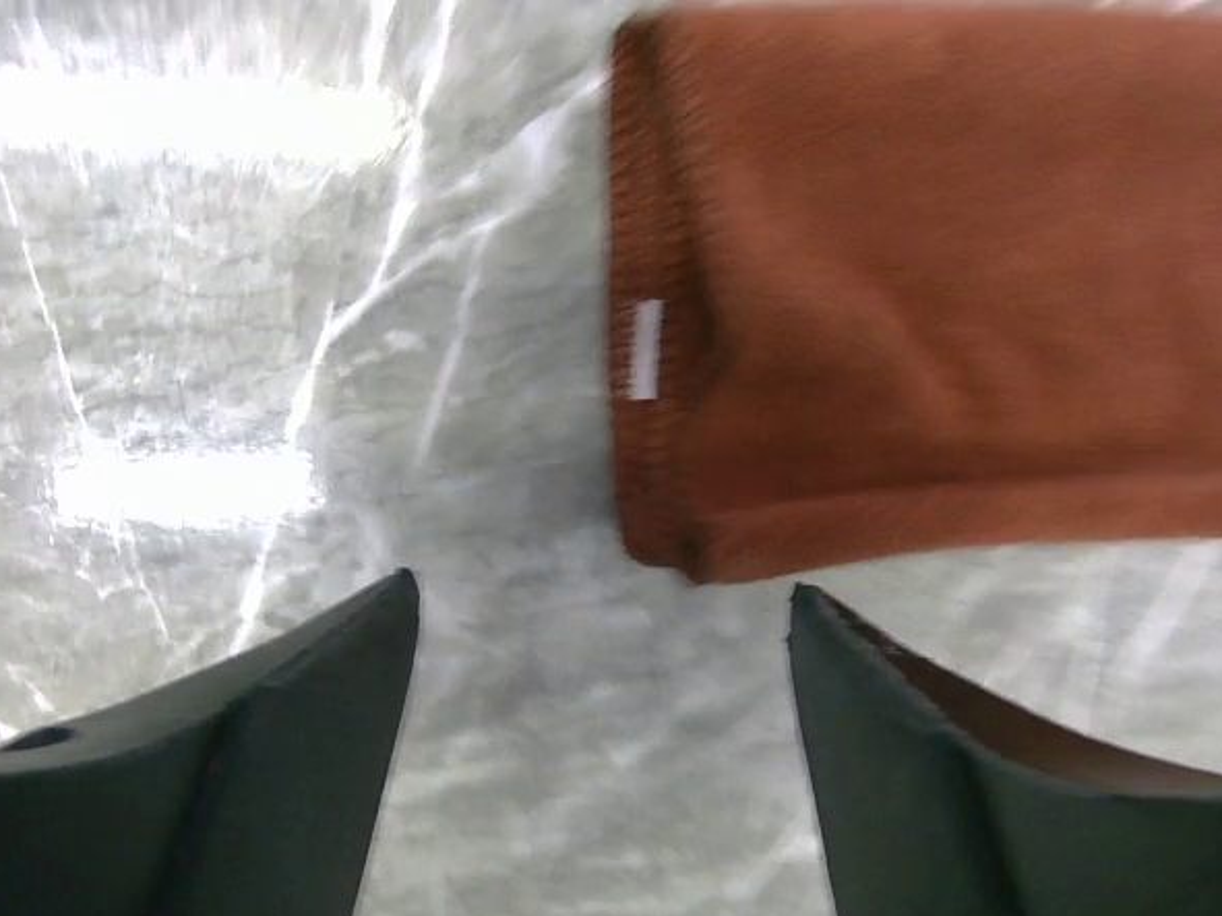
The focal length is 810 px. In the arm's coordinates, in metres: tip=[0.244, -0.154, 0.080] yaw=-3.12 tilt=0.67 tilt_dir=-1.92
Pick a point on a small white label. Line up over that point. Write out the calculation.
Small white label: pixel (642, 346)
Going straight down, the gripper lands at: (541, 500)
Gap right in the picture ≈ 0.025 m
Gap up in the picture ≈ 0.040 m
Picture right, in the arm's axes = (cos(yaw), sin(yaw)) = (cos(-3.12), sin(-3.12)) = (-1.000, -0.022)
Picture up, in the arm's axes = (-sin(yaw), cos(yaw)) = (0.022, -1.000)
Move = gap right × picture right + gap up × picture up = 0.025 × (-1.000, -0.022) + 0.040 × (0.022, -1.000) = (-0.024, -0.041) m
Target = tip + move = (0.244, -0.154) + (-0.024, -0.041) = (0.220, -0.195) m
Distance to move = √((-0.024)² + (-0.041)²) = 0.048 m
Lined up before the move (within 0.02 m)? 0.048 ≥ 0.02, so no
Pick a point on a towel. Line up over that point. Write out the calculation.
Towel: pixel (968, 290)
Going straight down, the gripper lands at: (541, 500)
Gap right in the picture ≈ 0.113 m
Gap up in the picture ≈ 0.056 m
Picture right, in the arm's axes = (cos(yaw), sin(yaw)) = (cos(-3.12), sin(-3.12)) = (-1.000, -0.022)
Picture up, in the arm's axes = (-sin(yaw), cos(yaw)) = (0.022, -1.000)
Move = gap right × picture right + gap up × picture up = 0.113 × (-1.000, -0.022) + 0.056 × (0.022, -1.000) = (-0.112, -0.058) m
Target = tip + move = (0.244, -0.154) + (-0.112, -0.058) = (0.132, -0.212) m
Distance to move = √((-0.112)² + (-0.058)²) = 0.126 m
Lined up before the move (within 0.02 m)? 0.126 ≥ 0.02, so no
